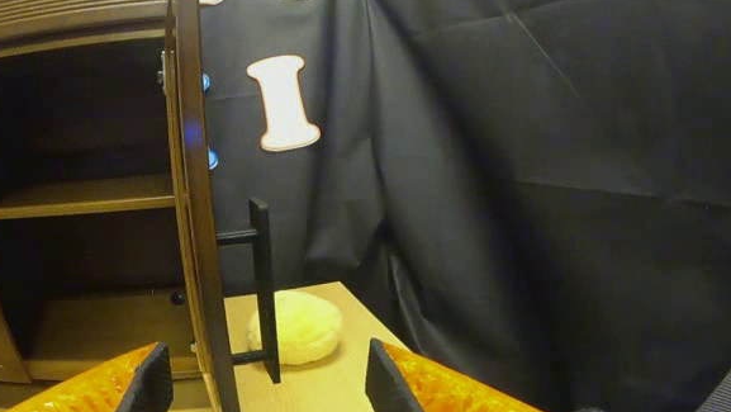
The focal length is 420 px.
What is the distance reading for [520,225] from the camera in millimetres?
816

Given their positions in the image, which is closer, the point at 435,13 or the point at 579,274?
the point at 579,274

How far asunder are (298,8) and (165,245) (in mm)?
956

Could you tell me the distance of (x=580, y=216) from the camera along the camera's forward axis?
65.5cm

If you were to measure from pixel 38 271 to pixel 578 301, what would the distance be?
114.2 centimetres

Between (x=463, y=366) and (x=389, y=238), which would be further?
(x=389, y=238)

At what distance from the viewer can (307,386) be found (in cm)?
63.6

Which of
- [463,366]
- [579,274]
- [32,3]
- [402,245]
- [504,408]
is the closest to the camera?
[504,408]

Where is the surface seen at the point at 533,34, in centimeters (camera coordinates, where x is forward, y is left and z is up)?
(66.0, -33.6, 34.5)

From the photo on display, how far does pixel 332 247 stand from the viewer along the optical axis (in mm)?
1273

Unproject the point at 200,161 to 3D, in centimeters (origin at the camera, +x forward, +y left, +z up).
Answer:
(17.3, 7.4, 2.3)

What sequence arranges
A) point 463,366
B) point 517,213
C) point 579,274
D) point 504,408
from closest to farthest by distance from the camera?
point 504,408 → point 579,274 → point 517,213 → point 463,366

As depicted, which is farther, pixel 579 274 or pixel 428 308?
pixel 428 308

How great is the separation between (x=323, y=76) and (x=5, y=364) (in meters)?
1.19

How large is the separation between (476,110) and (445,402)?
82.5 cm

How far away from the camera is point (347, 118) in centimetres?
124.8

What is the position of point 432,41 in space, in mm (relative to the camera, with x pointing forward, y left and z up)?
(942, -188, 458)

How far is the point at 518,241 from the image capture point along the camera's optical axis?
0.84 metres

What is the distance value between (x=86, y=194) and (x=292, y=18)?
3.337 ft

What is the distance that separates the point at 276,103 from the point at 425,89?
1.449 ft

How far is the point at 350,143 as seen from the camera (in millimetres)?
1252

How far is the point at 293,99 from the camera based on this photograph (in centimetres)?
118.2

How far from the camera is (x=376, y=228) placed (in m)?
1.26
